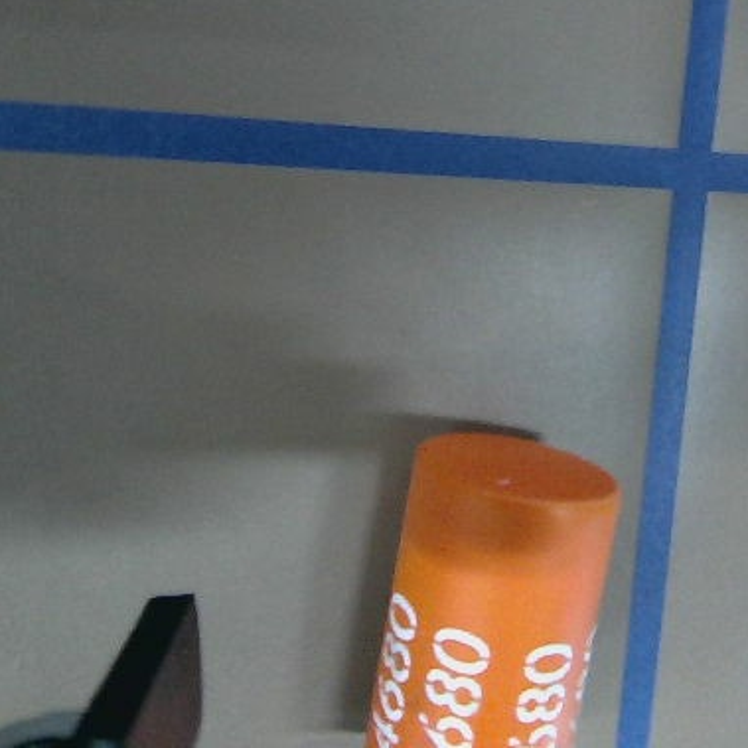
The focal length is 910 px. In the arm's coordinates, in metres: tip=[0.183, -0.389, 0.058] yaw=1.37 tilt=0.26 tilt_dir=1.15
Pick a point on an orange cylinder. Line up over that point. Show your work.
Orange cylinder: at (512, 520)
Where the gripper would land: (431, 525)
Offset right in the image ≈ 0.014 m
Offset up in the image ≈ 0.004 m
Image right, in the arm's axes = (cos(yaw), sin(yaw)) = (cos(1.37), sin(1.37)) = (0.199, 0.980)
Image up, in the arm's axes = (-sin(yaw), cos(yaw)) = (-0.980, 0.199)
Move = offset right × image right + offset up × image up = 0.014 × (0.199, 0.980) + 0.004 × (-0.980, 0.199) = (-0.001, 0.015) m
Goal = tip + move = (0.183, -0.389) + (-0.001, 0.015) = (0.182, -0.374) m
Distance to move = √((-0.001)² + 0.015²) = 0.015 m
Already lined up (within 0.02 m)? 0.015 < 0.02, so yes
